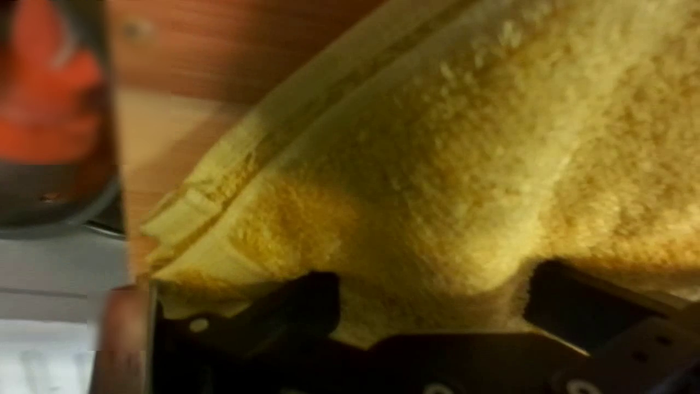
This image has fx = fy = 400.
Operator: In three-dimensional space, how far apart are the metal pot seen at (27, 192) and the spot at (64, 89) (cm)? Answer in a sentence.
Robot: A straight line from the metal pot seen at (27, 192) to the spot at (64, 89) would be 4.7 cm long.
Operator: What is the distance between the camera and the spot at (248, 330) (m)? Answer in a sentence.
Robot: From the lens, the spot at (248, 330) is about 0.097 m away.
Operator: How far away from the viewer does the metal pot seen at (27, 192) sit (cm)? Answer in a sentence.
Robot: In camera coordinates, the metal pot seen at (27, 192) has a depth of 16.5 cm.
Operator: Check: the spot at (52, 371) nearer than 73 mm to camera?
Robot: No.
